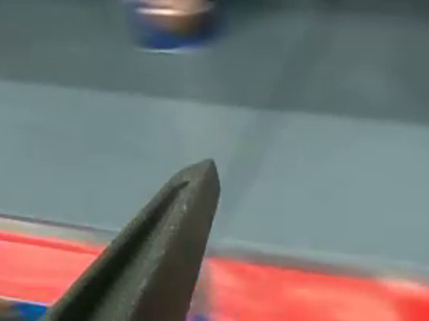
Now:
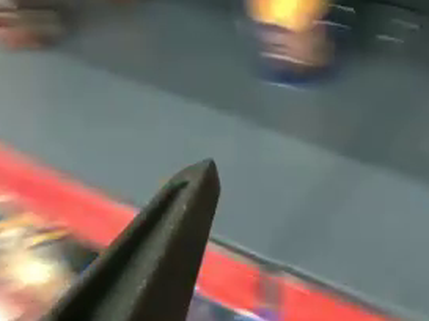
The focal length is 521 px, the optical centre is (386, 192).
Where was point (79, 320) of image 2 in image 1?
on the gripper
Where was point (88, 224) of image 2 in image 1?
out of view
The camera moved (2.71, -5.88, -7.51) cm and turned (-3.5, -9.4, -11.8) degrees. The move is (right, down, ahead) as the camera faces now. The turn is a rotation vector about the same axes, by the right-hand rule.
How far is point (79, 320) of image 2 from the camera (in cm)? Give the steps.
Same point in image 1: it moves with the camera, so can't triangulate
Depth by eye ≈ 7.9 cm
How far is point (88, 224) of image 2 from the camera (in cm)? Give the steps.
Same point in image 1: out of view, so can't triangulate
Depth by eye ≈ 39.3 cm
